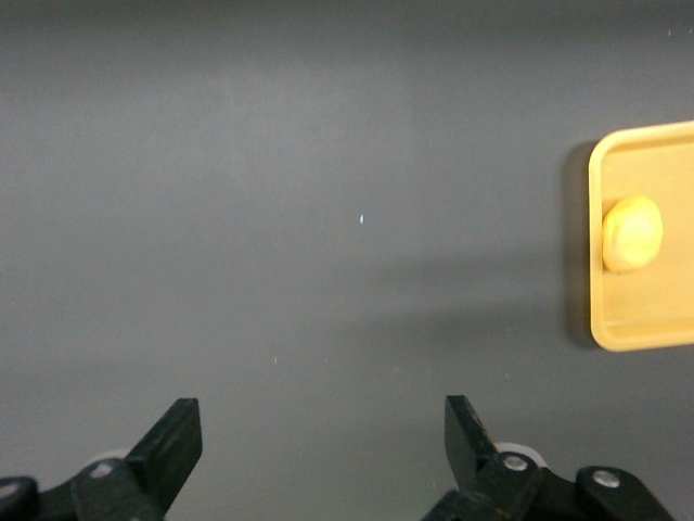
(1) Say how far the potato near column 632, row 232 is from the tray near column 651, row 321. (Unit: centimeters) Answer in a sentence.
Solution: The straight-line distance between the potato and the tray is 14.8 centimeters.
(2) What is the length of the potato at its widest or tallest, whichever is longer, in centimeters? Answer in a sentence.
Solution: In real life, the potato is about 8.6 centimeters long.
